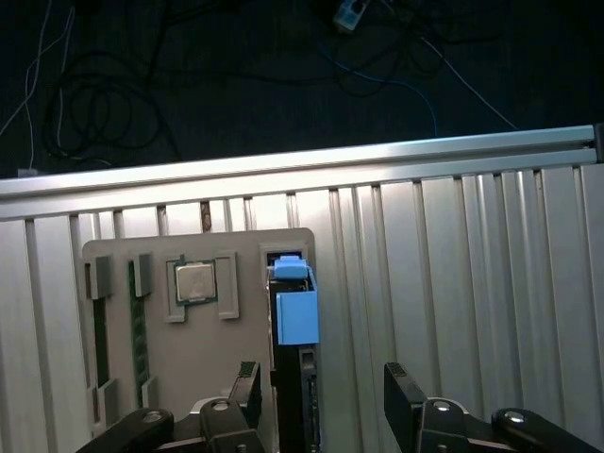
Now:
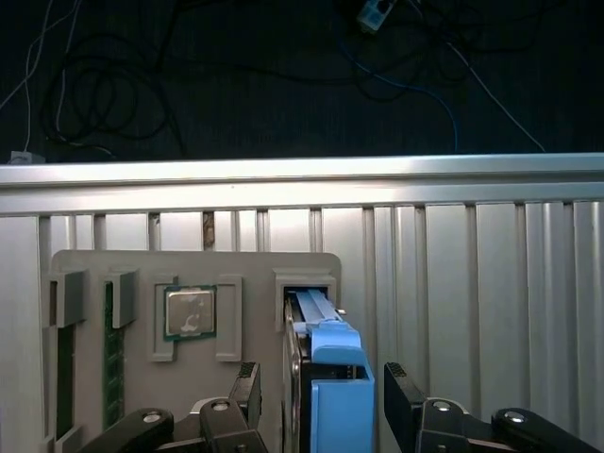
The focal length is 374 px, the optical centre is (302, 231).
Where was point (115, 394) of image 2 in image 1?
[141, 350]
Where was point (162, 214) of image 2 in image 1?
[168, 206]
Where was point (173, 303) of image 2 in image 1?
[181, 275]
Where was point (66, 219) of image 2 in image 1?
[91, 216]
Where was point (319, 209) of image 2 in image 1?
[294, 194]
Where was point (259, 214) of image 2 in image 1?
[245, 201]
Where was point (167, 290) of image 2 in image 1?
[176, 265]
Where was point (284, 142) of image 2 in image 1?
[273, 142]
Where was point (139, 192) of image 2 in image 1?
[147, 189]
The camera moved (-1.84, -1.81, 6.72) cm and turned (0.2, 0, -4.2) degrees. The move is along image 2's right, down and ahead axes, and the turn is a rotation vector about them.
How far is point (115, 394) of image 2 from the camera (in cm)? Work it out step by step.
In image 1: (141, 350)
Lens distortion: small
Without the rotation = (141, 350) rotated by (-0.2, 0, 4.2) degrees = (132, 339)
Shift in y = 339 - 394 = -55 px
Pixels from centre = 339 - 231 = 108 px
Depth = (focal length * move down - pixels from centre * move ahead) / shift = (374 * (-1.81) - 108 * 6.72) / (-55) = (-676.94 - 725.76) / (-55) = -1402.7 / (-55) = 25.5 cm
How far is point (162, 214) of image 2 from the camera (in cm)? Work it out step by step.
In image 1: (168, 206)
Lens distortion: small
Without the rotation = (168, 206) rotated by (-0.2, 0, 4.2) degrees = (170, 198)
Shift in y = 198 - 214 = -16 px
Pixels from centre = 198 - 231 = -33 px
Depth = (focal length * move down - pixels from centre * move ahead) / shift = (374 * (-1.81) - (-33) * 6.72) / (-16) = (-676.94 - (-221.76)) / (-16) = -455.18 / (-16) = 28.4 cm
